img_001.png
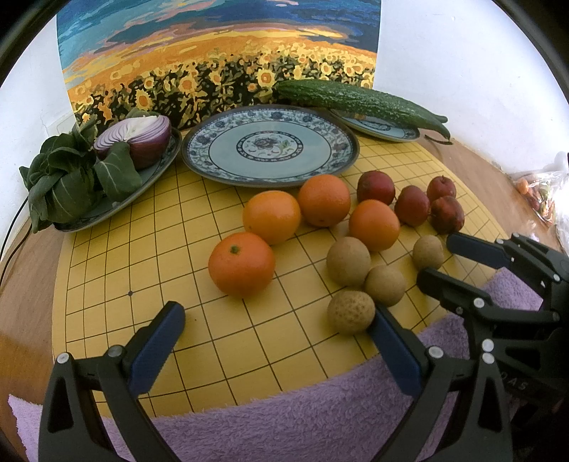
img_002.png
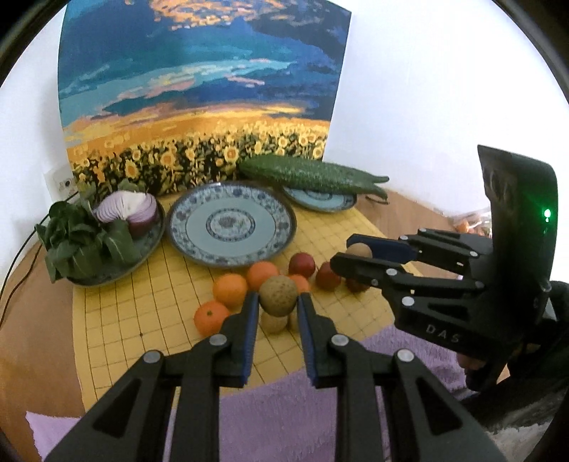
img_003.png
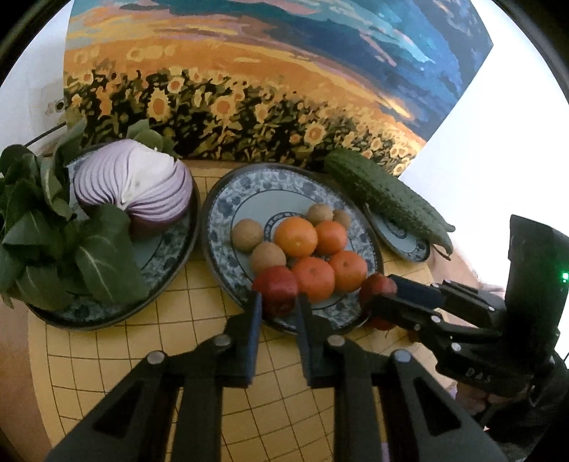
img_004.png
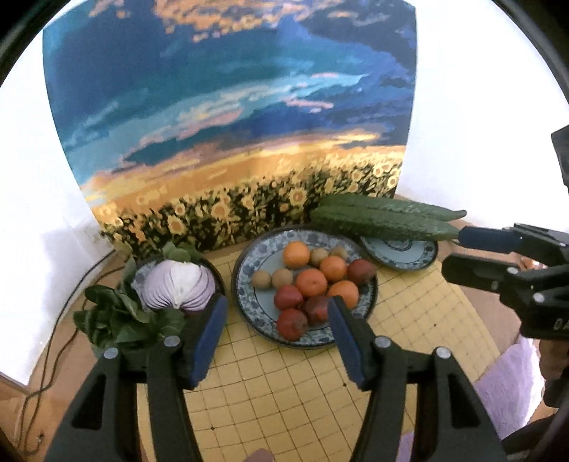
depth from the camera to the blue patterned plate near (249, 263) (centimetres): 27.5
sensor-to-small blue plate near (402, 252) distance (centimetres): 28.5
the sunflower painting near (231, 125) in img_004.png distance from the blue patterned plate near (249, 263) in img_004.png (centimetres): 16.8
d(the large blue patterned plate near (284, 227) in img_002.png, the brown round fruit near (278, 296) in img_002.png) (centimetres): 18.4
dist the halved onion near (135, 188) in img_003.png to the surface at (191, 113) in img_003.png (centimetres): 10.6
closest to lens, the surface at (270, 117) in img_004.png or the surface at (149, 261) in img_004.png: surface at (270, 117) in img_004.png
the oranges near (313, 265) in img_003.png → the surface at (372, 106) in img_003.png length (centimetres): 21.0
